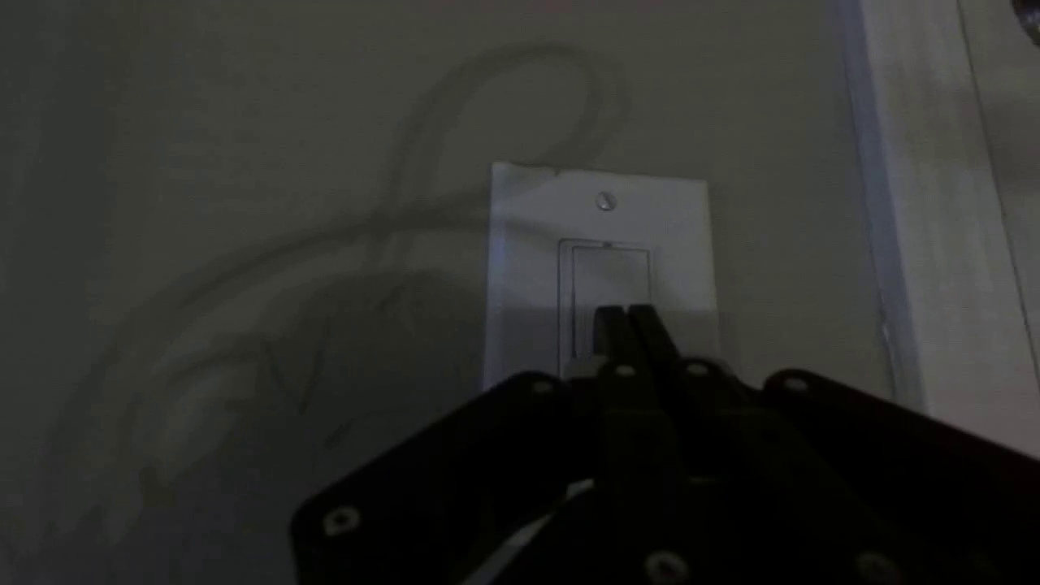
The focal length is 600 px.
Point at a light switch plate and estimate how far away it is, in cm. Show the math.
Pixel: (565, 212)
Opposite edges: (488, 275), (714, 284)
Apparent size = sqrt((714 - 488)^2 + (284 - 275)^2) = 226 px
Real size: about 8.1 cm
Distance from the camera = focal length * real size / apparent size = 600 * 8.1 / 226 = 21.5 cm
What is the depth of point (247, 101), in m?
0.20
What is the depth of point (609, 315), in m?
0.16
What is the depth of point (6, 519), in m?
0.16
